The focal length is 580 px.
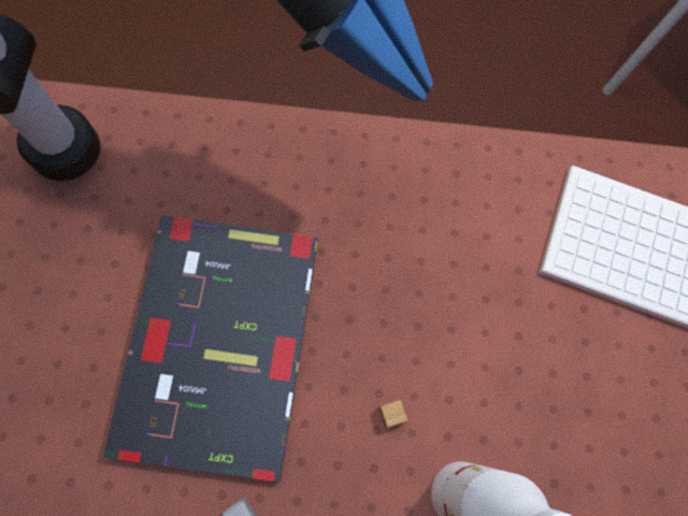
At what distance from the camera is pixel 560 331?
0.603 m

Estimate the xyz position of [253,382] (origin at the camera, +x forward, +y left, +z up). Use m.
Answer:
(0.557, 0.088, -0.120)

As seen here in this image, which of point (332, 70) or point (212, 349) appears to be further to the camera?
point (332, 70)

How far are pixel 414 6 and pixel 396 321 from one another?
1286mm

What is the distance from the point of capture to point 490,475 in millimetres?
432

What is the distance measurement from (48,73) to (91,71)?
0.355 feet

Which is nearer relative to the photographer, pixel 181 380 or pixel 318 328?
pixel 181 380

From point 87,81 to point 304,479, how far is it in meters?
1.318

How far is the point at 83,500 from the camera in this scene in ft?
1.749

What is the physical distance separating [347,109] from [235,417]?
1116 millimetres

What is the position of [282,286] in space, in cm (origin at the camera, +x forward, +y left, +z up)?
(58.5, 6.3, -2.9)

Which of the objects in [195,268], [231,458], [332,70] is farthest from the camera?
[332,70]

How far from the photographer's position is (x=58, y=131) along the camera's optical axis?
0.565 meters

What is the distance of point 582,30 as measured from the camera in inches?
64.02

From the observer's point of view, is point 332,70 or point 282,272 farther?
point 332,70

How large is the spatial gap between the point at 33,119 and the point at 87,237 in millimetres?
129

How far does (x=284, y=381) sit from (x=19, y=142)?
36.3 centimetres

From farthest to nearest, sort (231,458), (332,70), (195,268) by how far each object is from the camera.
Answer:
1. (332,70)
2. (195,268)
3. (231,458)

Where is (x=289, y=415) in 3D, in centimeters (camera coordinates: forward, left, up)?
(55.1, 5.2, -15.0)

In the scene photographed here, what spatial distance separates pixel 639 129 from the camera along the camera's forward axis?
1548 mm

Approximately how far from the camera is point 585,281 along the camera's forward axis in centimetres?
60.5

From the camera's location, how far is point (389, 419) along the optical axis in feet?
1.799

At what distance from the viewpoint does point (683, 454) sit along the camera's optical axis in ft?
1.886
